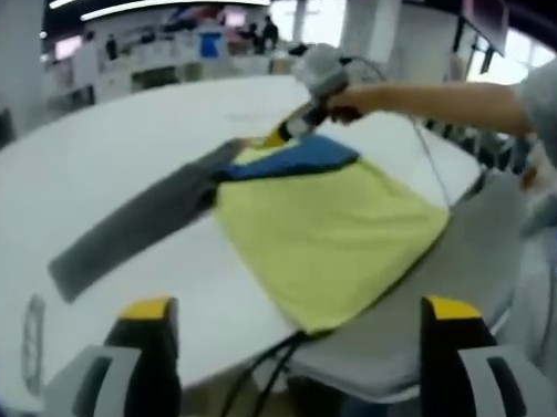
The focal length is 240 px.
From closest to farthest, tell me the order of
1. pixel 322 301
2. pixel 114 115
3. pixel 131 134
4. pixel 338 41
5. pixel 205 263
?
pixel 322 301 → pixel 205 263 → pixel 131 134 → pixel 114 115 → pixel 338 41

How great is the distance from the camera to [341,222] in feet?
1.14

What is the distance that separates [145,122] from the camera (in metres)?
0.60

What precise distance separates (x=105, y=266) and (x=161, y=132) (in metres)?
0.42

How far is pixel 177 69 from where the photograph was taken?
8.835 feet

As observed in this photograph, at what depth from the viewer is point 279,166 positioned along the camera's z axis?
449 millimetres

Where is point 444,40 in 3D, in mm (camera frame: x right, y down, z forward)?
(2908, -3040, 2598)

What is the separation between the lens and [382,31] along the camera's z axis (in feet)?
10.21

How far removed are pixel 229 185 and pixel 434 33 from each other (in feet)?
15.91

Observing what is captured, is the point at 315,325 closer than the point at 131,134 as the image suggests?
Yes

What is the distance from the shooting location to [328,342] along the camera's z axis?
201 mm

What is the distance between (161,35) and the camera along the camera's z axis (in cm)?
407.2

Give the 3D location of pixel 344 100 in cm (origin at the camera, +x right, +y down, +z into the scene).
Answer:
(9.5, -15.9, 30.8)

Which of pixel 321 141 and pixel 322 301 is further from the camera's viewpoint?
pixel 321 141

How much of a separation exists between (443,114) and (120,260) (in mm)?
471

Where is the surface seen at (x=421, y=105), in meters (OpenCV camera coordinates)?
(0.190, -0.139, 0.252)

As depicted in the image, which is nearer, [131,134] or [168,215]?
[168,215]

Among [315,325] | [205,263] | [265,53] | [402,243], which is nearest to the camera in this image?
[315,325]

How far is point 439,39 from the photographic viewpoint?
2.67 metres

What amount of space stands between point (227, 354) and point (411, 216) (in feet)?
1.18

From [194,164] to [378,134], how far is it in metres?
0.54

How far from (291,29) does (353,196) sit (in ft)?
19.78

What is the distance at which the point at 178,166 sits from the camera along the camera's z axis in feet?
1.42
